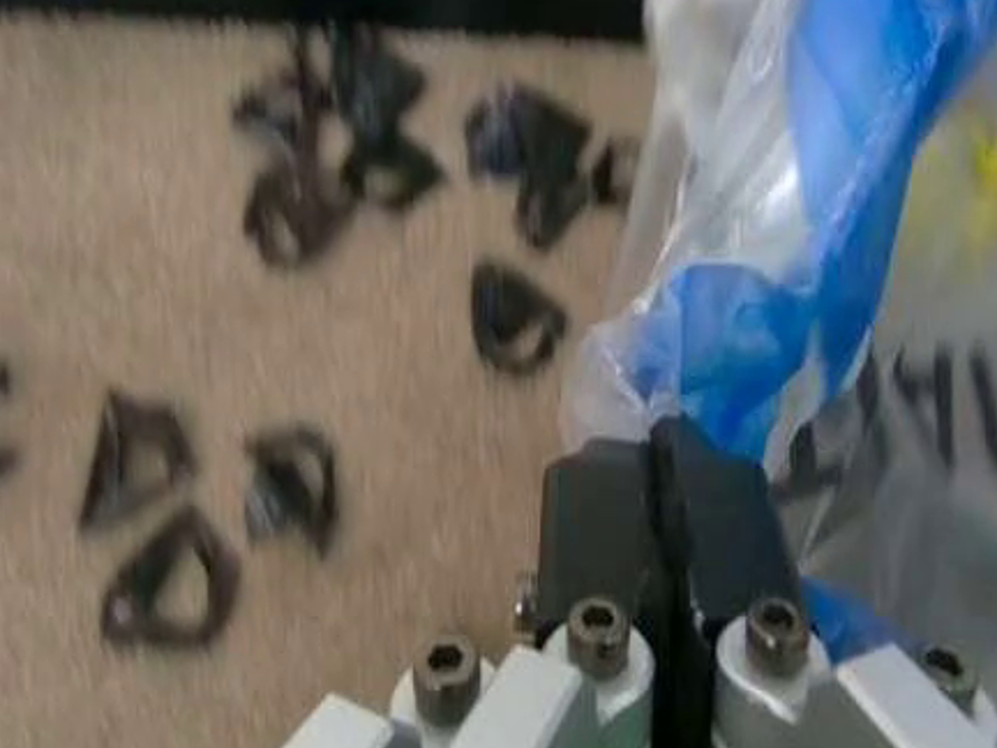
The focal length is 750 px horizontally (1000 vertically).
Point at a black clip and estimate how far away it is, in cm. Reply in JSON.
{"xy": [130, 617], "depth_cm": 38.0}
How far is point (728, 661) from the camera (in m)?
0.084
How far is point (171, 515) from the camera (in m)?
0.401
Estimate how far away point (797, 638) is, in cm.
8.5
